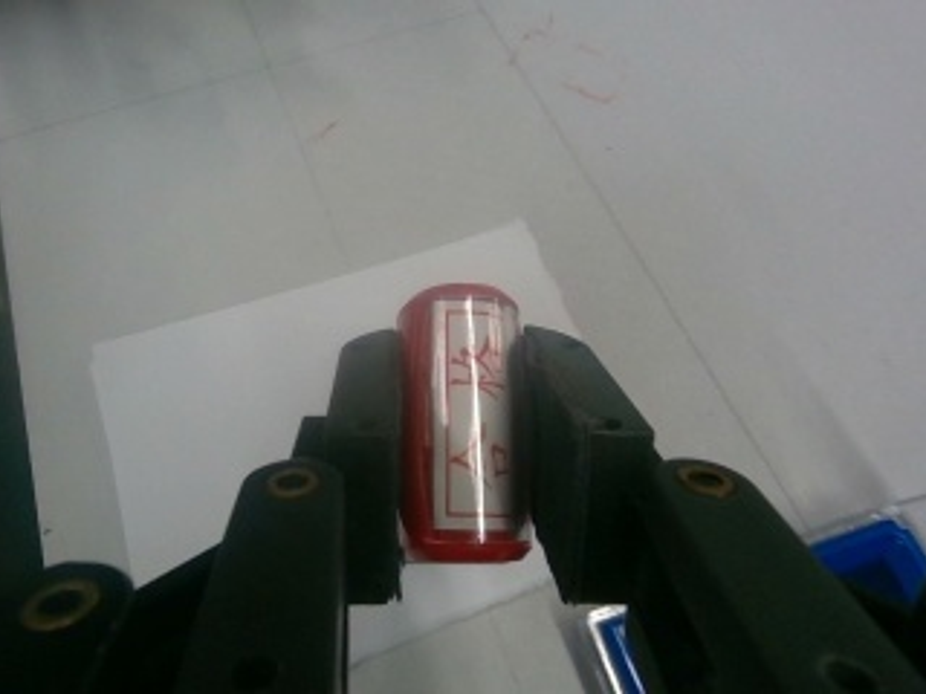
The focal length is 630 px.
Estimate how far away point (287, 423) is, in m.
0.18
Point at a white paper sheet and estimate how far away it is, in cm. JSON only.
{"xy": [212, 383], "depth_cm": 18.8}
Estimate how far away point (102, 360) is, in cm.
19.2
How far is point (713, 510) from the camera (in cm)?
6.5
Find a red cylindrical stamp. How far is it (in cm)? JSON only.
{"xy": [458, 322], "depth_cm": 9.6}
